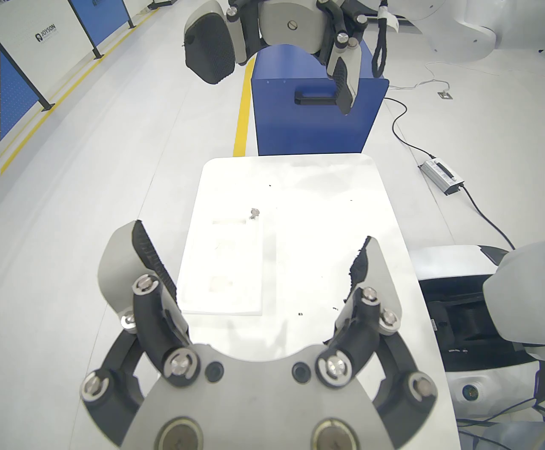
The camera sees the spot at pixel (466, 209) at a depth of 1.3 m.
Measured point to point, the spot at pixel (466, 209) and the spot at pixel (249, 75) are 2.4 m apart.
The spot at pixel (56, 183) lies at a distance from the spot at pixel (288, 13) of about 2.3 m.
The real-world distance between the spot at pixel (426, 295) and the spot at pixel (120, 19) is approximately 5.8 m.
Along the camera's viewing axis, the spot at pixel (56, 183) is 1.6 m out.
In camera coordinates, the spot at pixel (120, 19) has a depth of 3.3 m.
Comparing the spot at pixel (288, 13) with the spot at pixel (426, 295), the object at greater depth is the spot at pixel (426, 295).
